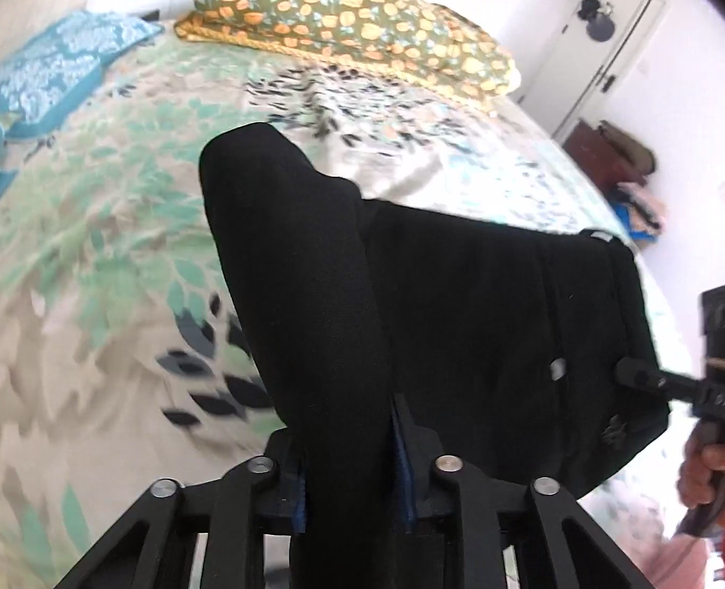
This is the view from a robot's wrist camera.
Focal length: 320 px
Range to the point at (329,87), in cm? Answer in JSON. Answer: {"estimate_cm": 60.8}
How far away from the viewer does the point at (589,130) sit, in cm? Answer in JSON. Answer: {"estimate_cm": 146.1}
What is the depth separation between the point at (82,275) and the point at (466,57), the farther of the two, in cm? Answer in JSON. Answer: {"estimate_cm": 45.6}
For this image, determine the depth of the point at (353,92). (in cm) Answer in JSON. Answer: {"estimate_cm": 62.0}
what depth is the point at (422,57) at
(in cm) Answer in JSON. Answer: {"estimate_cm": 69.7}
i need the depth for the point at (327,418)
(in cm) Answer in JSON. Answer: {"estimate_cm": 8.4}
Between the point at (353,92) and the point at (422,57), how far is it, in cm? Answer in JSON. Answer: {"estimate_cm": 28.1}
